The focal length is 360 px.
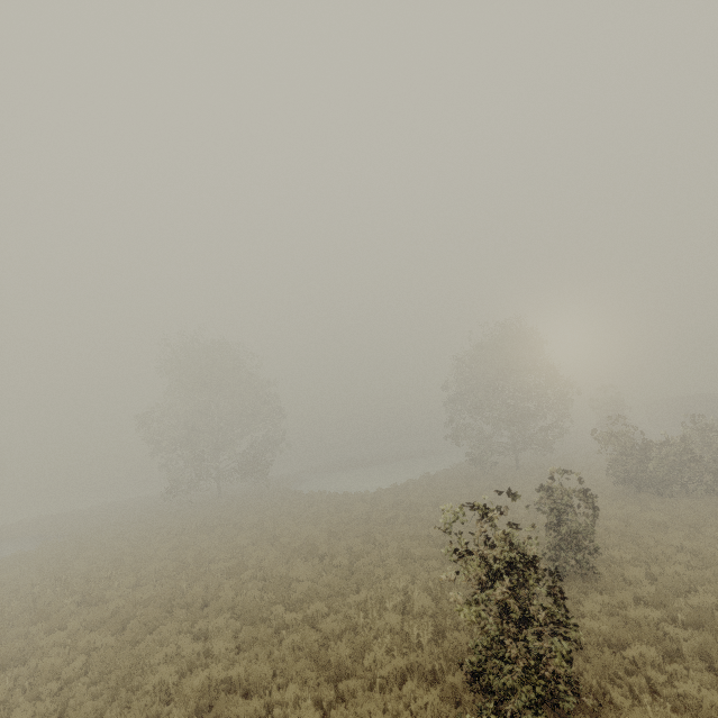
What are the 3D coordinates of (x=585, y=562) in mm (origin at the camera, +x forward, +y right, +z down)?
(11269, 7126, 6419)

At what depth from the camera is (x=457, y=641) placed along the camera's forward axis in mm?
8721

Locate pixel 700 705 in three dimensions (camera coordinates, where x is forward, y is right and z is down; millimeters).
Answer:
(6696, 6379, 6483)

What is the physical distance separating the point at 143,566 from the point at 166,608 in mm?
6050

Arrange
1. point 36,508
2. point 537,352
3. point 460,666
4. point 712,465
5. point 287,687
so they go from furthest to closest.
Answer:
point 36,508
point 537,352
point 712,465
point 287,687
point 460,666

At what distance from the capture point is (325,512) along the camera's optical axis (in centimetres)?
2479

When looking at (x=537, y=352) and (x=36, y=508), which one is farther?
(x=36, y=508)

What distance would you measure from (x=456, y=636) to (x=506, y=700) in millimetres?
2893

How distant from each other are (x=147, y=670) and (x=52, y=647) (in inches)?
167

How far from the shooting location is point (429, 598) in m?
11.1

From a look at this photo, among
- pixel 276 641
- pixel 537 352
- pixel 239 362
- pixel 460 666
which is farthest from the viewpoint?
pixel 239 362

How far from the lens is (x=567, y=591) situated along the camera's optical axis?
10.7 meters

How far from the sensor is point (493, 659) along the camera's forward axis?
19.3 feet

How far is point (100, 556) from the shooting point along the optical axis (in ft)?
67.9

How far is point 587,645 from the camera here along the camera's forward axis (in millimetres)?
7929

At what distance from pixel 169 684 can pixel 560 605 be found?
9.31 m

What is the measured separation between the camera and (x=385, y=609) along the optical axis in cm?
1079

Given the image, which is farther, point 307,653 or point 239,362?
point 239,362

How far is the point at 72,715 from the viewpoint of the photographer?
7.56m

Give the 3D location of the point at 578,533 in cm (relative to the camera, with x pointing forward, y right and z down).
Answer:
(1163, 710, 568)

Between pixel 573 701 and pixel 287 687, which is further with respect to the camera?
pixel 287 687
